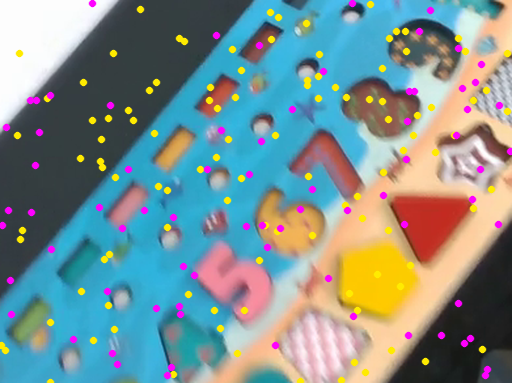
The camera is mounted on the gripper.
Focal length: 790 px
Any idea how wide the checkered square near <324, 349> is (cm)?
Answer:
~3.3 centimeters
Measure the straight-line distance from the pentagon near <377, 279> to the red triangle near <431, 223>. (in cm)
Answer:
~3.6 centimeters
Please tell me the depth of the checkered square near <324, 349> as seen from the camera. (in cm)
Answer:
~35.8 centimeters
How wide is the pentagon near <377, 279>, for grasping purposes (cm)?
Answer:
~3.4 centimeters
